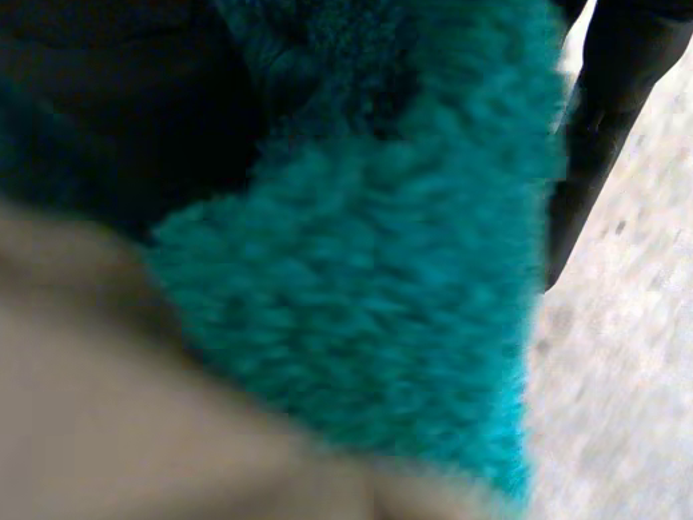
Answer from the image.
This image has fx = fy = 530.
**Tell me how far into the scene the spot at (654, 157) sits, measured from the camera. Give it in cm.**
The camera is separated from the spot at (654, 157) by 51 cm.

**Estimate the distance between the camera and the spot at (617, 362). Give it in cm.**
The estimated depth of the spot at (617, 362) from the camera is 47 cm.

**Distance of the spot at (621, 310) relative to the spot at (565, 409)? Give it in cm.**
The segment joining the spot at (565, 409) and the spot at (621, 310) has a length of 11 cm.

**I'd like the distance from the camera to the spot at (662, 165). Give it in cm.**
Looking through the camera, the spot at (662, 165) is about 51 cm away.

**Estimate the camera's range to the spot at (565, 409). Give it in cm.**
The image puts the spot at (565, 409) at a depth of 46 cm.

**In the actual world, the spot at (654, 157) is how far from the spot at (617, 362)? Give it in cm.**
Measured point to point, the spot at (654, 157) and the spot at (617, 362) are 21 cm apart.

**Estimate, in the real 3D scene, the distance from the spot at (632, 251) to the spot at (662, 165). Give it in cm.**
The distance separating the spot at (632, 251) and the spot at (662, 165) is roughly 10 cm.

